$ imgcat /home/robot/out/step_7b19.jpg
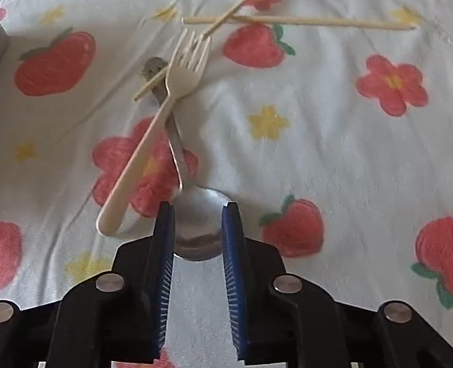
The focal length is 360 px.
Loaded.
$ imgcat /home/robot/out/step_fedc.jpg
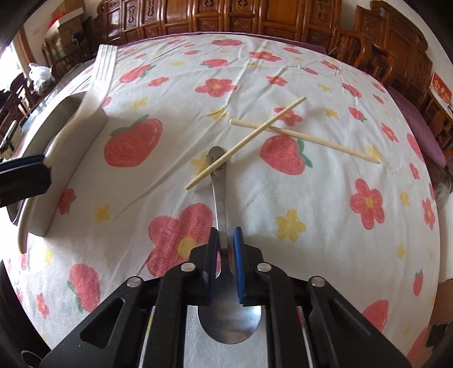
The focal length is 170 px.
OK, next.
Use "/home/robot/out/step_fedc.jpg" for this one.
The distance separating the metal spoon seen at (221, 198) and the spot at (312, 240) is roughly 3.3in.
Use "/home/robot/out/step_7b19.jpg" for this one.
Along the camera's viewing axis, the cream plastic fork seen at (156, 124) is 8.7in out.
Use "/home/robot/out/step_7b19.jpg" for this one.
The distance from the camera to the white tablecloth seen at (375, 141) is 8.4in.
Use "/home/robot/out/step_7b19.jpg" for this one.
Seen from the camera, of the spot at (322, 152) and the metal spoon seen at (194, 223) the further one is the spot at (322, 152).
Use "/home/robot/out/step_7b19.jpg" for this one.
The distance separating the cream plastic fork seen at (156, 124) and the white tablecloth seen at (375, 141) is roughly 5.5in.
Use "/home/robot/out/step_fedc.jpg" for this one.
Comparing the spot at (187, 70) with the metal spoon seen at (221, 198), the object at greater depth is the spot at (187, 70).
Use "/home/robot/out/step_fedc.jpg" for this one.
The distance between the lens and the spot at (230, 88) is 8.5in.
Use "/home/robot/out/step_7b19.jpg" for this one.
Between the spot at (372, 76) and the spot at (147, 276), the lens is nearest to the spot at (147, 276).
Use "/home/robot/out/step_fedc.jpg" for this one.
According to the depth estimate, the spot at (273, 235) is 5.1in from the camera.
